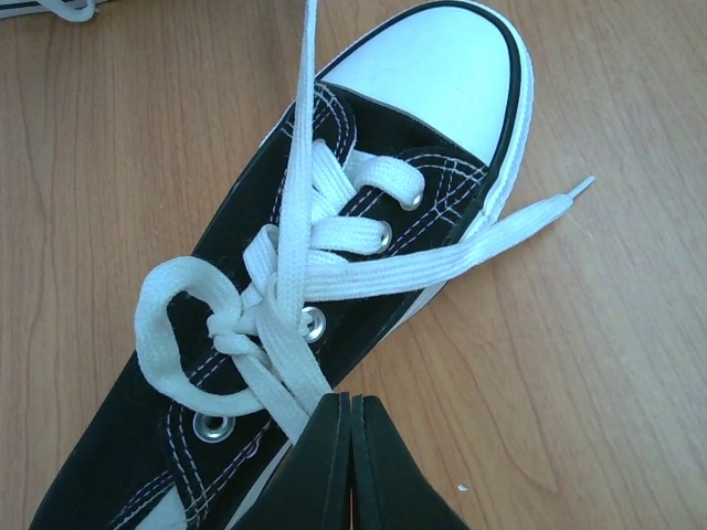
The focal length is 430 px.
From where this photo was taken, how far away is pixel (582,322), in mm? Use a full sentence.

Pixel (582,322) is at a depth of 151 mm.

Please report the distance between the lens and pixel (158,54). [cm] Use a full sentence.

Relative to the camera, pixel (158,54) sits at a depth of 22.3 cm.

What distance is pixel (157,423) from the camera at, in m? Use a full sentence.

Seen from the camera, pixel (157,423) lies at a depth of 0.133 m.

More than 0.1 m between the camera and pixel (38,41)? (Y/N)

Y

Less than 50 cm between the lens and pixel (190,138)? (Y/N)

Y

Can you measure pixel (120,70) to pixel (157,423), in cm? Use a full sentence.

The estimated distance from pixel (157,423) to pixel (120,70) is 18.8 cm.

